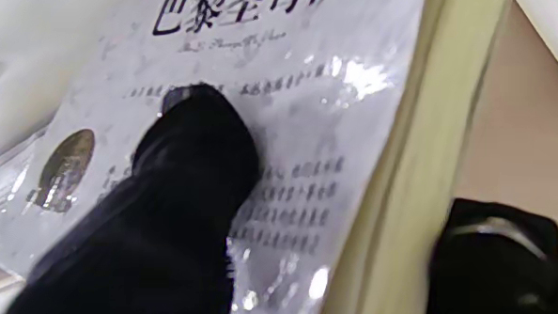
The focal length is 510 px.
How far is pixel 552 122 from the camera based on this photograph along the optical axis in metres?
0.449

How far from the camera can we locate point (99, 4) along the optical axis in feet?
2.832

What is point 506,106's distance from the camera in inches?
18.60

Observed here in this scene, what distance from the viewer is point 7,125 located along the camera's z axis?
861 millimetres

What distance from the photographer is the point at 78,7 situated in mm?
885

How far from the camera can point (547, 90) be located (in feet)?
1.515

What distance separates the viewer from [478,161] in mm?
466

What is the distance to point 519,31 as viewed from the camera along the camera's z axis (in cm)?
49.5
